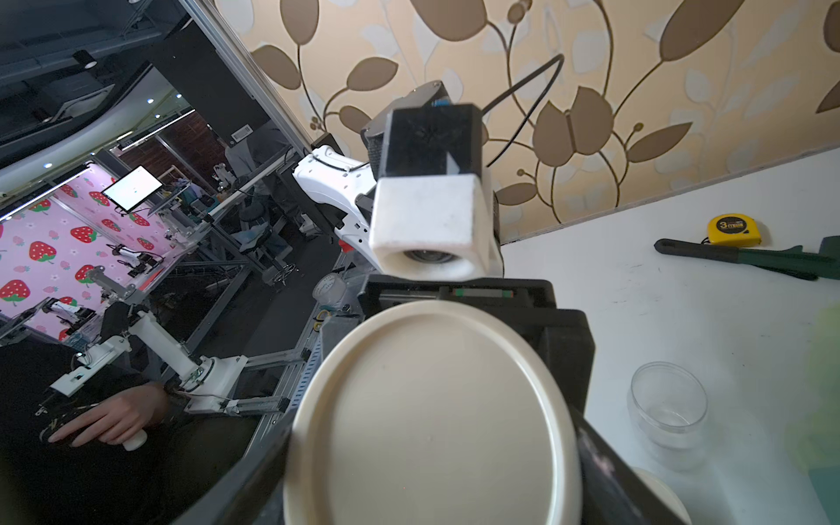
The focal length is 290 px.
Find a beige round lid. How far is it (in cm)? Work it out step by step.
Location: (462, 442)
Edges: (298, 412), (568, 412)
Size in the image = 568 − 298 = 270 px
Real size ≈ 8.1 cm
Distance = focal length × real size / size in the image = 290 × 8.1 / 270 = 8.7 cm
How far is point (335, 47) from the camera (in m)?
0.58
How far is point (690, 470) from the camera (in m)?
0.34
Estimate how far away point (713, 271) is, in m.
0.46
